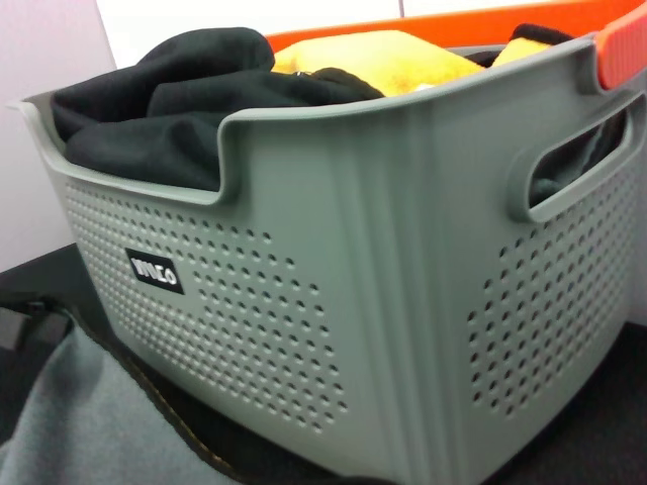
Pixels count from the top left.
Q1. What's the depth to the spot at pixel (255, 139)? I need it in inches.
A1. Approx. 9.0 inches

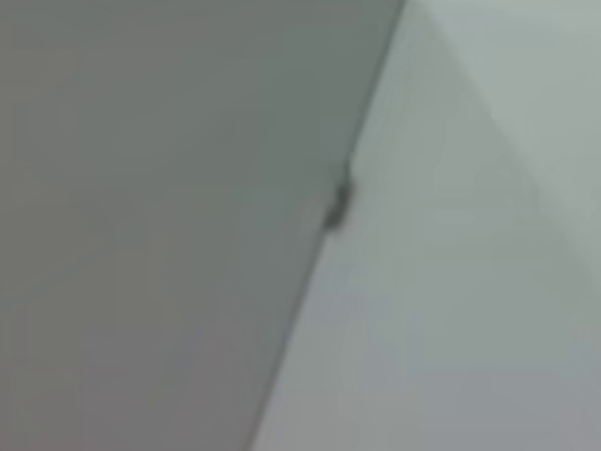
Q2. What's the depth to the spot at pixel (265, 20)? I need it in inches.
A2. Approx. 35.8 inches

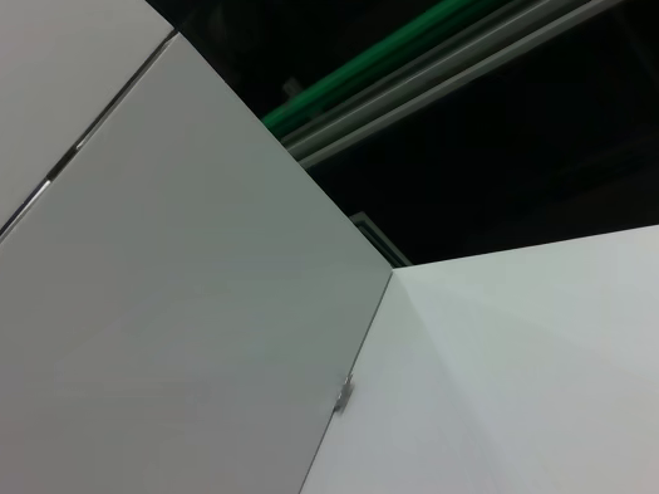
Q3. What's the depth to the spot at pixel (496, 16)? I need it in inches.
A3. Approx. 84.3 inches

